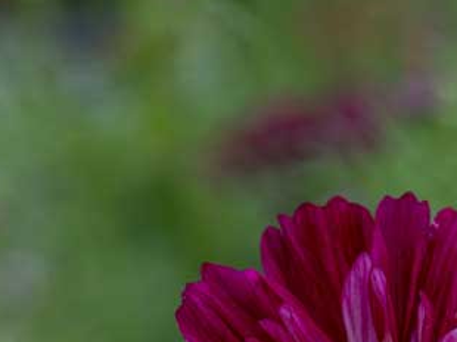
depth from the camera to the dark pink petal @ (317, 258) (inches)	14.0
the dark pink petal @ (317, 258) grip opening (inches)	0.7
